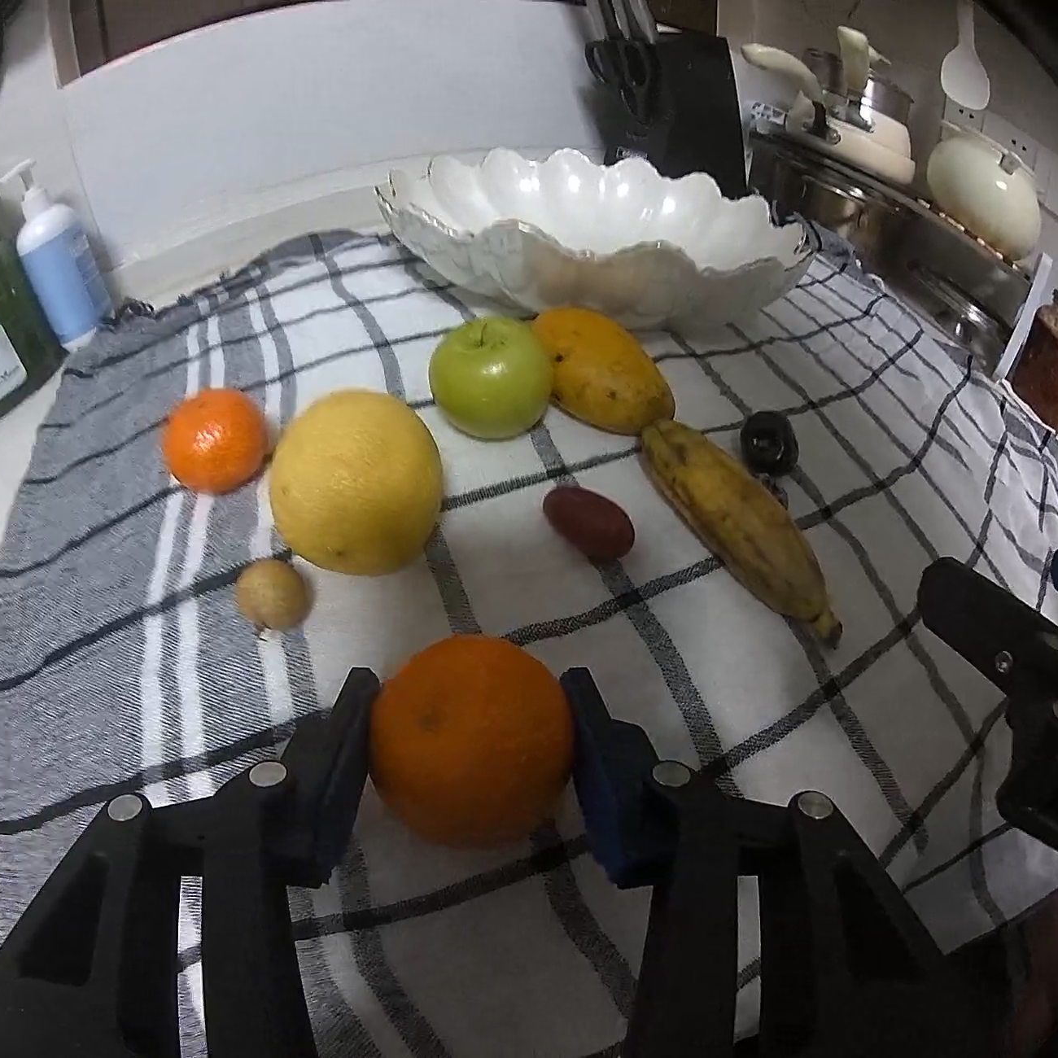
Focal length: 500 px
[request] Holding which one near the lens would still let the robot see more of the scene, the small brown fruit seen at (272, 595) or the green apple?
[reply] The small brown fruit
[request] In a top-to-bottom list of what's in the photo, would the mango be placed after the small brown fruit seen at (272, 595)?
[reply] No
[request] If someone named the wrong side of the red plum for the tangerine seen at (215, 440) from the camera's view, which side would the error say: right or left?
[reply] Right
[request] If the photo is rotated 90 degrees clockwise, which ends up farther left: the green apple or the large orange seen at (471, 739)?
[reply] The large orange
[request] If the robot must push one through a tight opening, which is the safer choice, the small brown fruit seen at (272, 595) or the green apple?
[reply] The small brown fruit
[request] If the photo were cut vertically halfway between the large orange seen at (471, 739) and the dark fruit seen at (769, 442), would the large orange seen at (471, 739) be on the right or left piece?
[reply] Left
